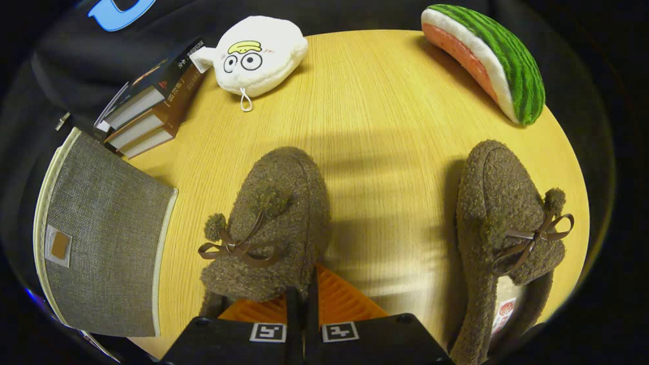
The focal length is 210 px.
Point (310, 294) vs point (407, 68): is the first one nearer the camera? Answer yes or no.
=> Yes
What distance is point (216, 178) from the camera at? Answer in cm. No need to be exact.
=> 24
Point (198, 131) — depth? Answer in cm. No need to be exact.
=> 30
Depth reading at point (397, 262)? Answer in cm. No need to be exact.
=> 16
Check: point (365, 158) nearer than 40 cm to camera? Answer yes or no.
=> Yes
Work out how far point (392, 46) is from the camera's viewpoint. Answer in cm. No need to be exact.
=> 32
